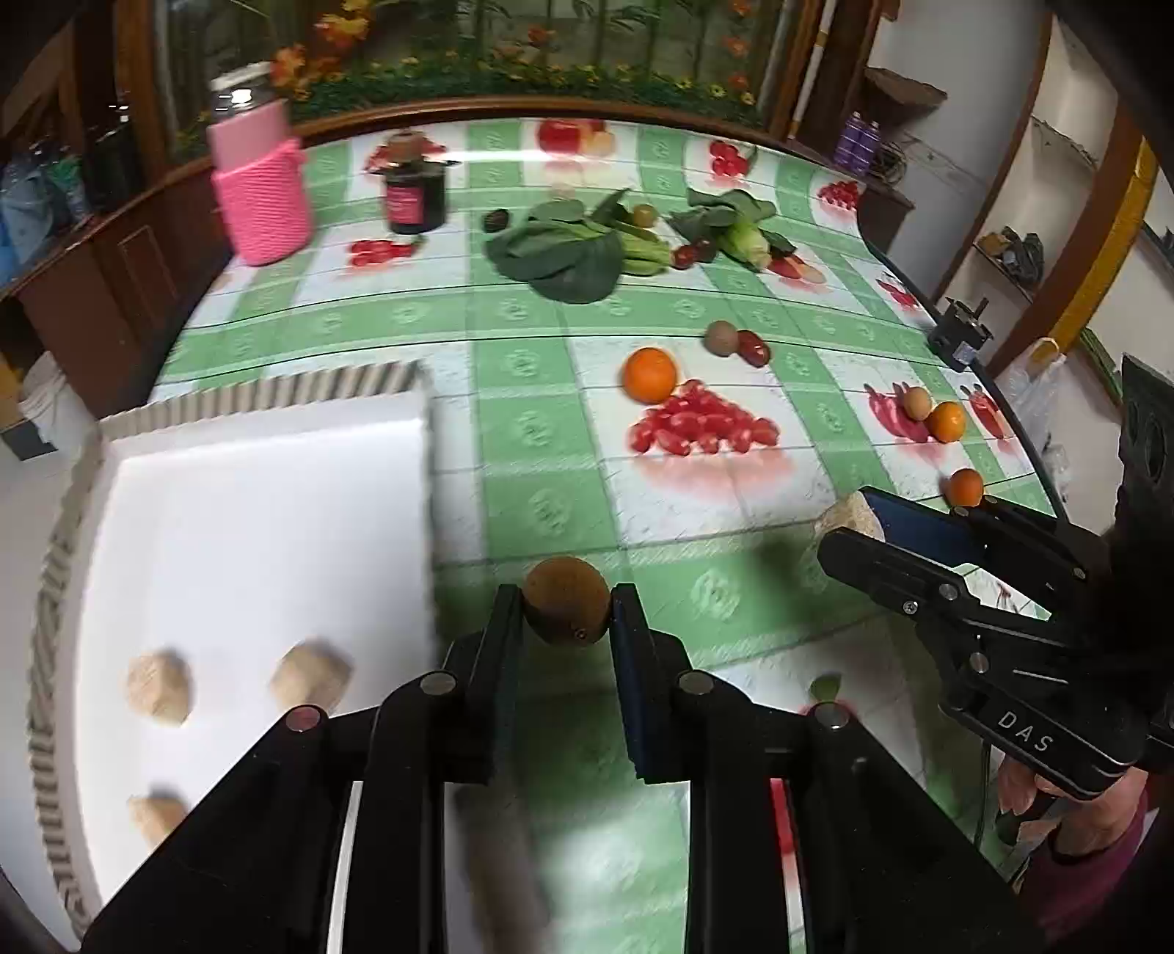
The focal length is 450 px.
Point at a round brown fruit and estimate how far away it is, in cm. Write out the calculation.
Location: (567, 600)
Edge pixels: (566, 555), (566, 644)
Size in pixels = 644 − 555 = 89 px
Physical size ≈ 2.3 cm
Depth = focal length × physical size / size in pixels = 450 × 2.3 / 89 = 11.6 cm
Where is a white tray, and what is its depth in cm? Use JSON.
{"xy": [257, 529], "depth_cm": 17.6}
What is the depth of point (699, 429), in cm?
24.0
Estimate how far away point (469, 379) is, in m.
0.24
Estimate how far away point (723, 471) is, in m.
0.23
